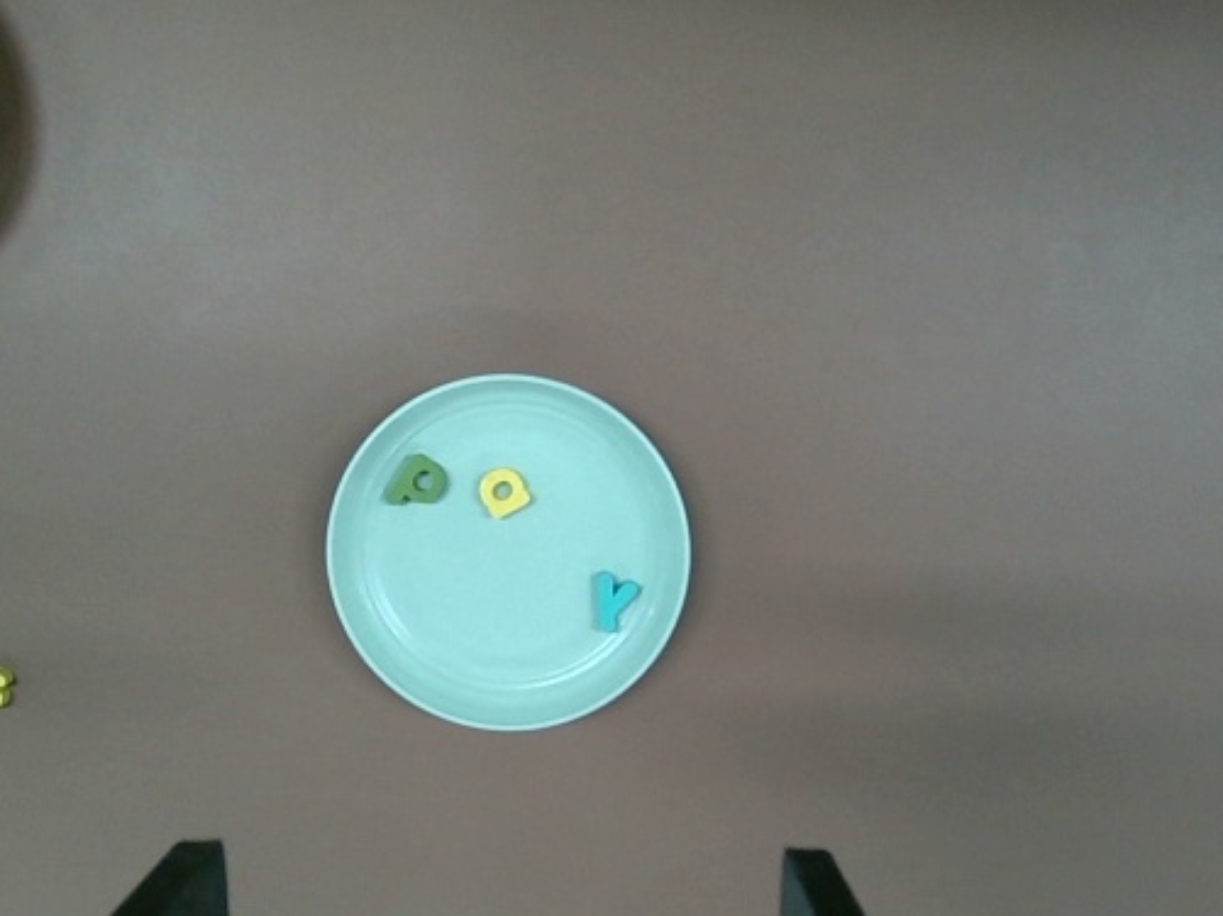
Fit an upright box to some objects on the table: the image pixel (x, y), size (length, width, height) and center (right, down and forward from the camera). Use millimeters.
turquoise plate: [506, 553], [196, 195, 21], [-58, 55, 530] mm

